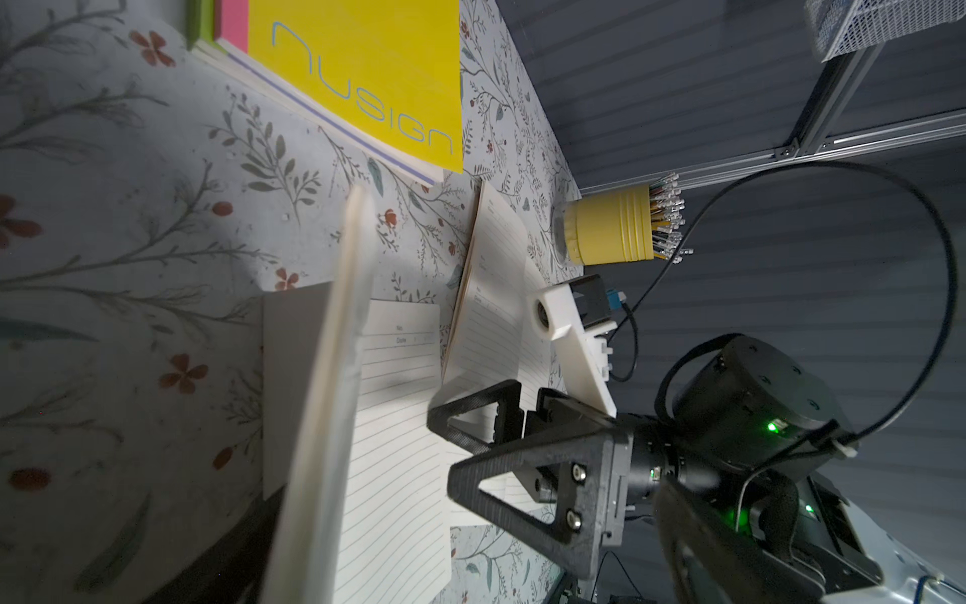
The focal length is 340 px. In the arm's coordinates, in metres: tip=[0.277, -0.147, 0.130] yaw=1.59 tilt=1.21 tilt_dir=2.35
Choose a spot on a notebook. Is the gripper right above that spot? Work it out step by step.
Notebook: at (353, 68)
Where the gripper would land: (247, 456)
Gap right in the image ≈ 0.010 m
Gap up in the image ≈ 0.184 m
Image right, in the arm's axes = (cos(yaw), sin(yaw)) = (cos(1.59), sin(1.59)) = (-0.019, 1.000)
Image up, in the arm's axes = (-sin(yaw), cos(yaw)) = (-1.000, -0.019)
Move = gap right × image right + gap up × image up = 0.010 × (-0.019, 1.000) + 0.184 × (-1.000, -0.019) = (-0.184, 0.007) m
Goal = tip + move = (0.277, -0.147) + (-0.184, 0.007) = (0.093, -0.140) m
Length of the move = √((-0.184)² + 0.007²) = 0.184 m
Lined up (within 0.02 m)? 0.184 ≥ 0.02, so no
